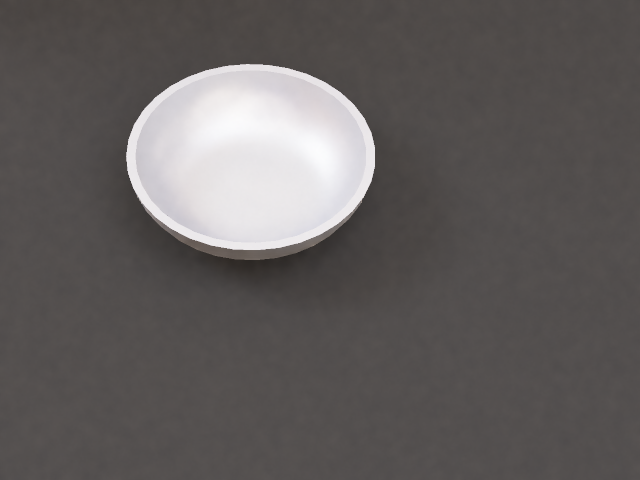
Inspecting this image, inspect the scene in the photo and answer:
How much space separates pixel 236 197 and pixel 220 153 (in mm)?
21

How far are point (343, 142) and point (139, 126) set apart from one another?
0.070 meters

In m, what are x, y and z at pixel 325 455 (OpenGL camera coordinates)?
(0.002, -0.066, -0.474)

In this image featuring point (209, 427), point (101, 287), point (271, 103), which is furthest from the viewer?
point (271, 103)

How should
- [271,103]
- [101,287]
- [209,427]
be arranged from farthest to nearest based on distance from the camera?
[271,103], [101,287], [209,427]

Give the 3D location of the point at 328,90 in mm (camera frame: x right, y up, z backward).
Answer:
(3, 52, -537)

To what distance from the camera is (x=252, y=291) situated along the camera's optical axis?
512 mm

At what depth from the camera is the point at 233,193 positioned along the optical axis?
0.533 meters

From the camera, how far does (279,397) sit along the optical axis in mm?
486

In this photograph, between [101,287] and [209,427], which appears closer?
[209,427]

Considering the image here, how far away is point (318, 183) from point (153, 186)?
57 millimetres

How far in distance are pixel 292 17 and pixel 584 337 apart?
0.175 m

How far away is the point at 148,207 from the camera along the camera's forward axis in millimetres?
502

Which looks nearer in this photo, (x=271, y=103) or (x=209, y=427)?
(x=209, y=427)

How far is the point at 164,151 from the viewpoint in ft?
1.754

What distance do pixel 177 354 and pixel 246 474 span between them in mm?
49

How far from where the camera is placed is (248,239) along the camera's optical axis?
0.520 m

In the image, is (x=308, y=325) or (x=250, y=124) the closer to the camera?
(x=308, y=325)

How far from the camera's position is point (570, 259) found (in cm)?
52.4

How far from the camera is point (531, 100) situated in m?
0.570

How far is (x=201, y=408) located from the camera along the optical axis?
19.02 inches

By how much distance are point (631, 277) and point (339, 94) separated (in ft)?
0.383

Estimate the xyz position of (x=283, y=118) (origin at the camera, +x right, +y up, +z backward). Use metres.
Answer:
(-0.013, 0.043, -0.548)
